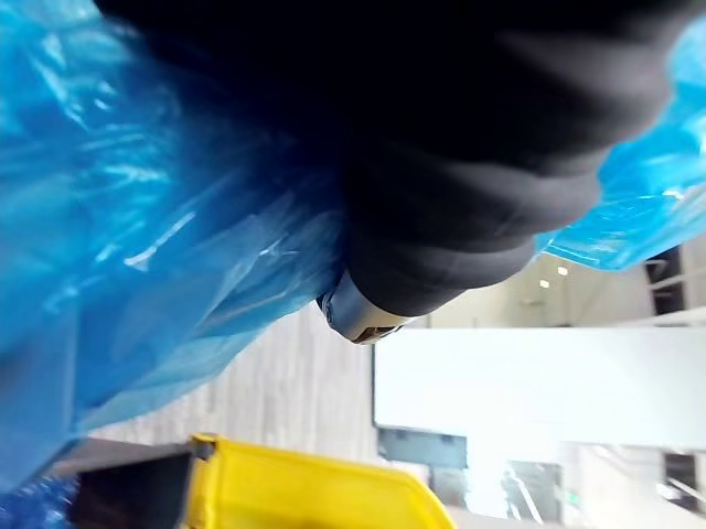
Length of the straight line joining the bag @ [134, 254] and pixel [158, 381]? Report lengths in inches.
1.2 inches
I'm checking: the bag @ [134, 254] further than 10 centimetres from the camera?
nope
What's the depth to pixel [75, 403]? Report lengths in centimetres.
6.6 centimetres
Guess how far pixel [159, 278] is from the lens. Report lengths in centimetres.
6.6 centimetres
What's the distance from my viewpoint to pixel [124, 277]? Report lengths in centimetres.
6.4 centimetres
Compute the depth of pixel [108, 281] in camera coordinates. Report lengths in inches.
2.5 inches
